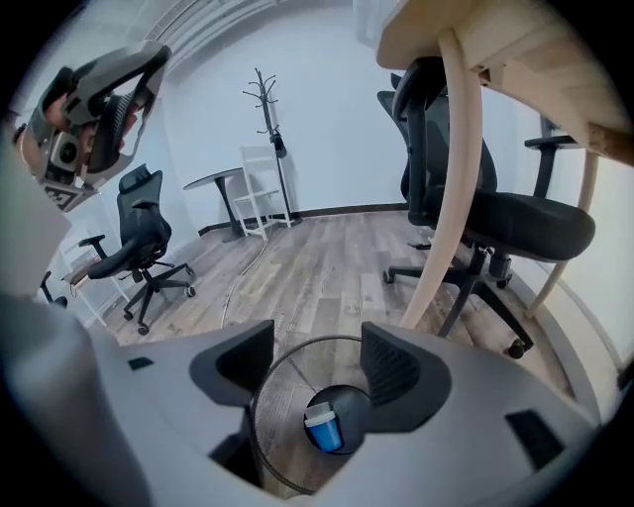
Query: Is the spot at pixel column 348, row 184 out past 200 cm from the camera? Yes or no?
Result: No
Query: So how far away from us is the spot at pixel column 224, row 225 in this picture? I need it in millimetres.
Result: The depth is 2214 mm.
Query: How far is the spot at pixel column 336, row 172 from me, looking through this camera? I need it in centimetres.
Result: The depth is 153.2 cm.
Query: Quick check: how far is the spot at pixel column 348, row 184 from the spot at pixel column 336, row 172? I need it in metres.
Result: I get 0.187 m.
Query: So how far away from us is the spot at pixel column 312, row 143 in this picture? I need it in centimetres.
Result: Roughly 139.6 cm.
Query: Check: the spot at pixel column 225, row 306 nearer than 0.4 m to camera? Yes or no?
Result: No
